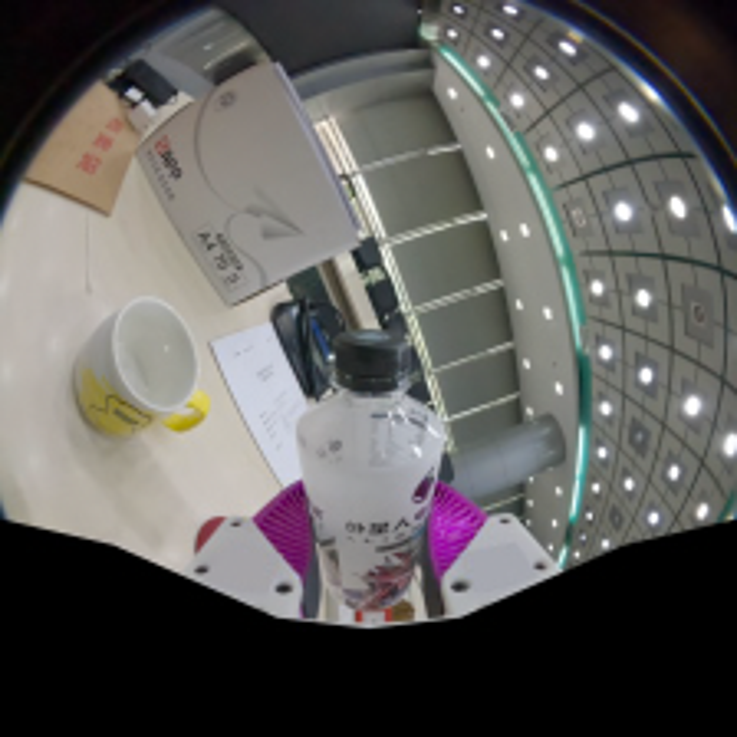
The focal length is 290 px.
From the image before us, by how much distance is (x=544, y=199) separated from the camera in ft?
7.976

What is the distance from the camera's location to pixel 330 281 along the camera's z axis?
162.8 centimetres

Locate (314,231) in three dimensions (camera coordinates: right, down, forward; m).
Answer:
(-0.070, -0.169, 0.328)

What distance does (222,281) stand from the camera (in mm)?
358

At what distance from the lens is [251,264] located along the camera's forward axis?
0.348 metres

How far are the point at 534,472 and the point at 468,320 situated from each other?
312.1 cm

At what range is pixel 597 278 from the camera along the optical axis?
2.131 meters

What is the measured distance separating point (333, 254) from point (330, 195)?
0.082 meters

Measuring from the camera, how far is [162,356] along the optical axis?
18.7 centimetres

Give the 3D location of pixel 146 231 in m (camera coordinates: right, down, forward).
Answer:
(-0.269, -0.162, 0.232)

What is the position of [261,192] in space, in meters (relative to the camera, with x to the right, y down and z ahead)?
(-0.131, -0.210, 0.281)

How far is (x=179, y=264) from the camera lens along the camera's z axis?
29.3cm

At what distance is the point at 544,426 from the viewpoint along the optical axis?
4265mm

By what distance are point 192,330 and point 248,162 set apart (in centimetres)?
21.6

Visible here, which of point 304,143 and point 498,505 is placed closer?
point 304,143

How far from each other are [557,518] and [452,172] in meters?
7.264

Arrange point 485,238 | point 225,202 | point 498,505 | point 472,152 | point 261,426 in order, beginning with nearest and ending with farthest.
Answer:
point 225,202, point 261,426, point 472,152, point 485,238, point 498,505

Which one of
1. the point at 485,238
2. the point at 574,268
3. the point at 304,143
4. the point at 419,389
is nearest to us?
the point at 304,143

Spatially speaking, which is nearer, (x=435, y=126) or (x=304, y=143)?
(x=304, y=143)

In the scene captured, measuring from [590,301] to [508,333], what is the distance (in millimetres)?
3038

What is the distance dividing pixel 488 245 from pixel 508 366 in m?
2.602

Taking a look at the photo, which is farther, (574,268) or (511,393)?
(511,393)

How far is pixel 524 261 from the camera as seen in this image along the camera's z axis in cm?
368.9
